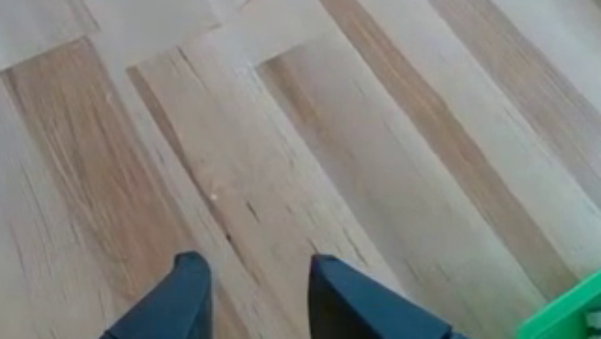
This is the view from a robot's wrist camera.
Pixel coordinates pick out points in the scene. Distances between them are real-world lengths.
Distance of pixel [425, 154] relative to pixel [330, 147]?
Best guess: 0.038 m.

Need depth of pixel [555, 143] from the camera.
About 0.263 m.

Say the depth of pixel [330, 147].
Depth: 0.240 m.

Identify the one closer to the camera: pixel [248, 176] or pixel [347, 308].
Pixel [347, 308] is closer to the camera.

